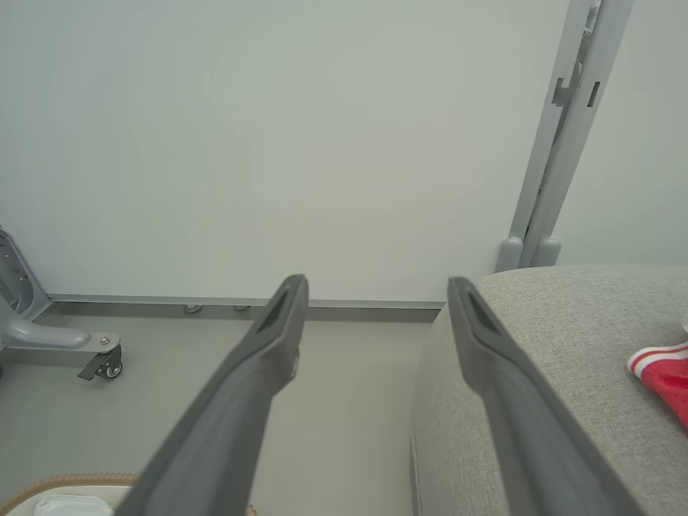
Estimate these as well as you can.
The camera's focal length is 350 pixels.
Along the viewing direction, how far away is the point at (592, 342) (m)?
0.260 meters

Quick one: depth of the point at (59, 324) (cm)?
79.0 centimeters

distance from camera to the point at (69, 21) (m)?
0.471 meters

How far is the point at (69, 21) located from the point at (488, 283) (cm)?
63.7 centimeters

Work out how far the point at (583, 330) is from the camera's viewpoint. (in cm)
27.3 centimeters

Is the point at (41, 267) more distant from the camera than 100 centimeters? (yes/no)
No

